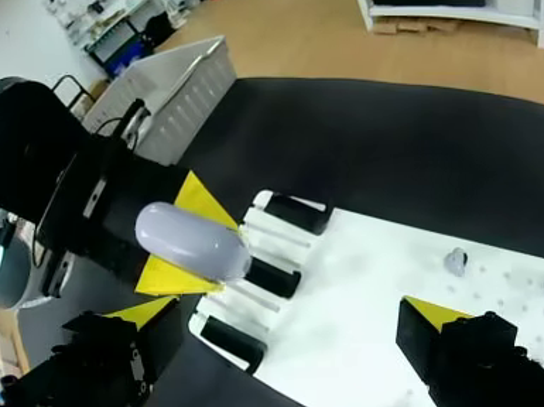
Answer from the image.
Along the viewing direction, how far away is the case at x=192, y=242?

Roughly 0.116 m from the viewpoint.

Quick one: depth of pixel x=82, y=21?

Pixel x=82, y=21 sits about 2.939 m away.

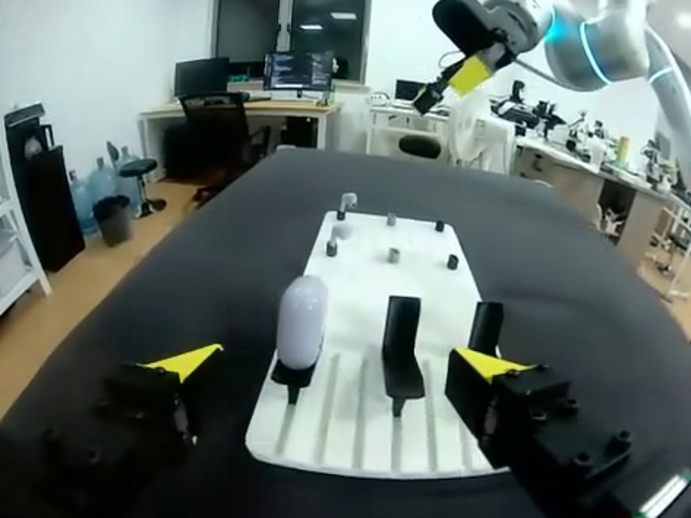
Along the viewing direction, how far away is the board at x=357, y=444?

Roughly 0.141 m from the viewpoint.

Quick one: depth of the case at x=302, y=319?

The case at x=302, y=319 sits about 0.156 m away.

